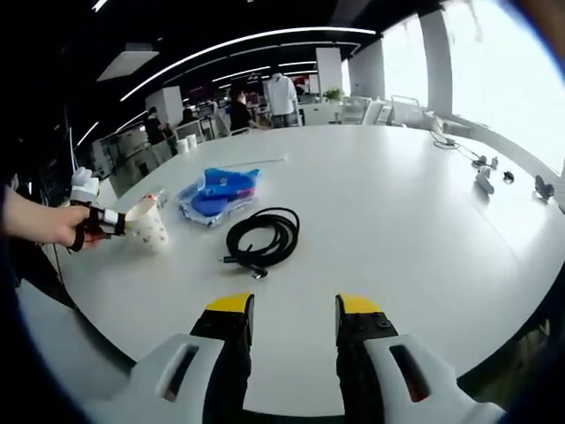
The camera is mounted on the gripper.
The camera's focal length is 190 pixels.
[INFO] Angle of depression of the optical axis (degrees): 34
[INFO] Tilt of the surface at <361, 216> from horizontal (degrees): 0
